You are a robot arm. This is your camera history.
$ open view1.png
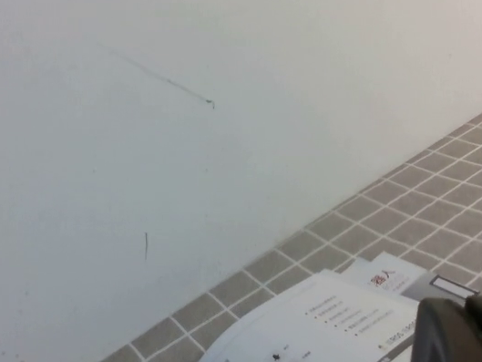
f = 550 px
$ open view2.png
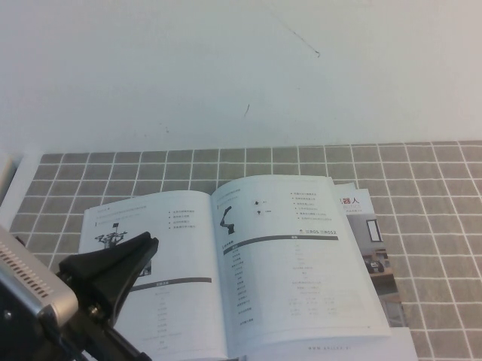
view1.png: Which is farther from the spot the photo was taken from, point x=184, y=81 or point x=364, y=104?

point x=364, y=104

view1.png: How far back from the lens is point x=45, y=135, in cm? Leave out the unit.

45.0

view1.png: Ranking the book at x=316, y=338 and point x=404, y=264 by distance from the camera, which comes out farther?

point x=404, y=264

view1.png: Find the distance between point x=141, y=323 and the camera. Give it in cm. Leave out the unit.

56.6

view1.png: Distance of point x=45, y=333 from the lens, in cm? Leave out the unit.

50.1

